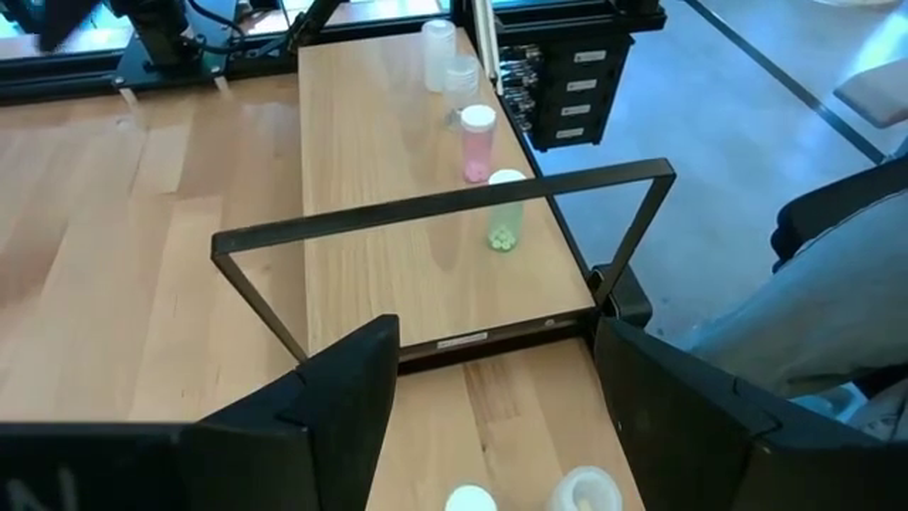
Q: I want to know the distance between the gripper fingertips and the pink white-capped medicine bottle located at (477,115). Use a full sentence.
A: The pink white-capped medicine bottle located at (477,115) sits 28 cm from the gripper's fingertips.
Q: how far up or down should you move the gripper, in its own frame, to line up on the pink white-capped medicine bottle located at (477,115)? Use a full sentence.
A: The TCP, moving up or down in the gripper frame to center on the pink white-capped medicine bottle located at (477,115), needs to go 4 cm up.
